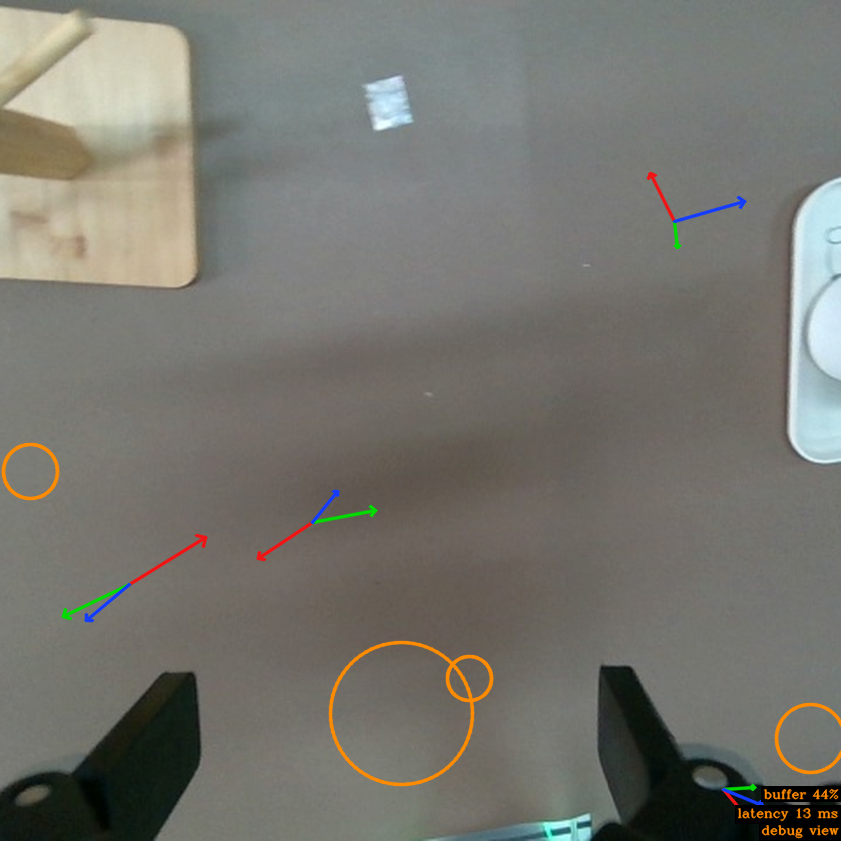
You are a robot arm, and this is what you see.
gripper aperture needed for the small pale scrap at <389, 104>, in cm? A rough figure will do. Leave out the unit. 3
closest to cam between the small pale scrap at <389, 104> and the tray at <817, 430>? small pale scrap
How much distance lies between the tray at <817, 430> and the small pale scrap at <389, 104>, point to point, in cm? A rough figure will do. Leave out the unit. 41
